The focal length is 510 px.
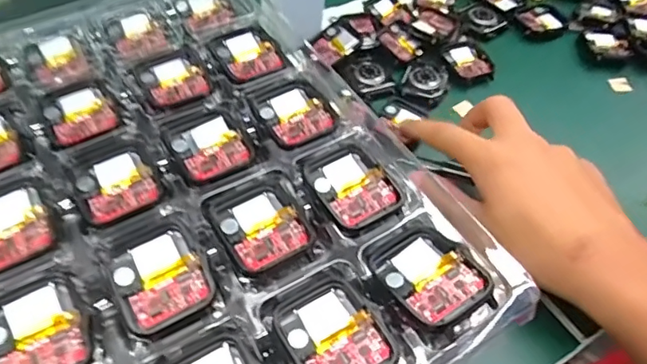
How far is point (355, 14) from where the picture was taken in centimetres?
47.1

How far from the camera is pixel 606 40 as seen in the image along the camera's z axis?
0.471 meters

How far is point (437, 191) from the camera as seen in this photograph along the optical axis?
35.1 cm

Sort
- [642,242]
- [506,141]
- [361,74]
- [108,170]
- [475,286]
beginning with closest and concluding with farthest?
1. [475,286]
2. [108,170]
3. [642,242]
4. [506,141]
5. [361,74]

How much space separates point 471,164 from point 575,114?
0.197 m

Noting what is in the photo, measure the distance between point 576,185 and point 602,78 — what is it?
0.198 meters

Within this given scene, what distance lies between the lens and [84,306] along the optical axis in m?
0.195

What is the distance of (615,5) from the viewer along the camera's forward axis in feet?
1.626

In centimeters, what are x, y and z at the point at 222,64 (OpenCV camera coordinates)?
(-5.9, -6.8, 28.8)

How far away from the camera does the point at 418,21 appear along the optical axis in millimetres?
448

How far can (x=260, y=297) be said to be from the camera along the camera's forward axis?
21.0 cm

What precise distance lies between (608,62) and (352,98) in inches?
9.03

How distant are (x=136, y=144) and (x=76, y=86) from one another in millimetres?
56

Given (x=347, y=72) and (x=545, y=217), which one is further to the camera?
(x=347, y=72)

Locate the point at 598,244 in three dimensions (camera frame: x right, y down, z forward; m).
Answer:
(0.146, 0.033, 0.290)

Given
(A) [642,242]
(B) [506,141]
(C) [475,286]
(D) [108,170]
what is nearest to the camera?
(C) [475,286]

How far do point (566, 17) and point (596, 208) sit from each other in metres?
0.256

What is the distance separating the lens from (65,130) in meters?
0.251

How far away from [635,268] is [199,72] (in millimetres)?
256

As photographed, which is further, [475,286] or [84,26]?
[84,26]

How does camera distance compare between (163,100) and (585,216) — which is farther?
(585,216)

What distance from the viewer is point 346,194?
0.801 feet

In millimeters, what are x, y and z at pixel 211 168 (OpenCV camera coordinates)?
(-54, -7, 243)
